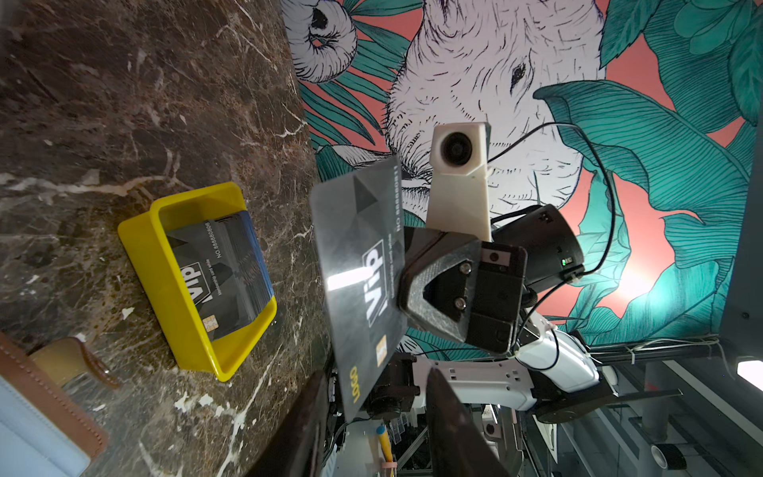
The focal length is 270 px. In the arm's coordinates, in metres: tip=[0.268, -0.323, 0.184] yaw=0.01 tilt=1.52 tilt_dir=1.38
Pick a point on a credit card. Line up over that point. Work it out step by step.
Credit card: at (356, 204)
Spot straight below the gripper: (349, 387)
Error right in the picture ≈ -0.049 m (measured in the arm's xy plane; from this camera angle, the point appears right of the landing spot)
Error up in the picture ≈ 0.032 m
Picture right, in the arm's axes = (cos(yaw), sin(yaw)) = (cos(0.01), sin(0.01)) = (1.000, 0.010)
Picture up, in the arm's axes = (-sin(yaw), cos(yaw)) = (-0.010, 1.000)
Move = error right · picture right + error up · picture up = -0.049 · (1.000, 0.010) + 0.032 · (-0.010, 1.000) = (-0.049, 0.032) m
New position = tip + move = (0.268, -0.323) + (-0.049, 0.032) = (0.219, -0.291) m
Length of the move = √((-0.049)² + 0.032²) = 0.059 m
Lined up before the move (within 0.02 m)? 0.059 ≥ 0.02, so no
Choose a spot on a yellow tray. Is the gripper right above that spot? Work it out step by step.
Yellow tray: at (149, 260)
Spot straight below the gripper: (349, 387)
Error right in the picture ≈ -0.009 m
Error up in the picture ≈ 0.087 m
Picture right, in the arm's axes = (cos(yaw), sin(yaw)) = (cos(0.01), sin(0.01)) = (1.000, 0.010)
Picture up, in the arm's axes = (-sin(yaw), cos(yaw)) = (-0.010, 1.000)
Move = error right · picture right + error up · picture up = -0.009 · (1.000, 0.010) + 0.087 · (-0.010, 1.000) = (-0.010, 0.087) m
New position = tip + move = (0.268, -0.323) + (-0.010, 0.087) = (0.258, -0.236) m
Length of the move = √((-0.010)² + 0.087²) = 0.088 m
Lined up (within 0.02 m)? 0.088 ≥ 0.02, so no
